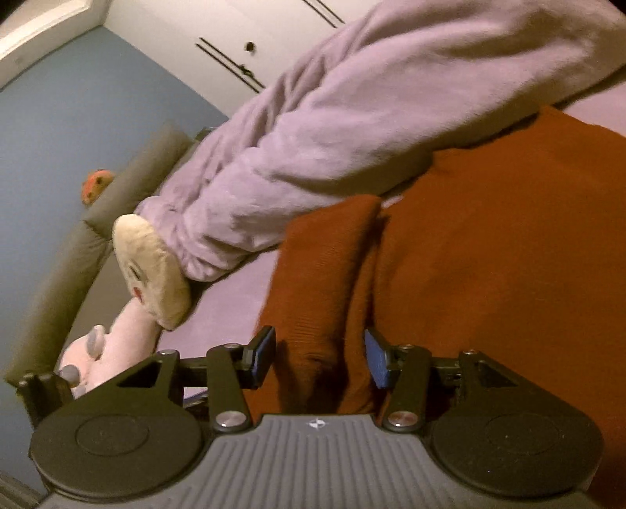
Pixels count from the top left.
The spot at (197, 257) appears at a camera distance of 56.0 centimetres.
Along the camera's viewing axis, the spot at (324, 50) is 36.6 centimetres out.
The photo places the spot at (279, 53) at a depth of 165.9 centimetres.
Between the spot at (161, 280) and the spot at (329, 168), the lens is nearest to the spot at (329, 168).
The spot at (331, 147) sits 29.1 centimetres from the camera.
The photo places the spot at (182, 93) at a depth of 191.3 centimetres.
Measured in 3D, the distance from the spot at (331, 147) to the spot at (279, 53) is 195.6 centimetres.
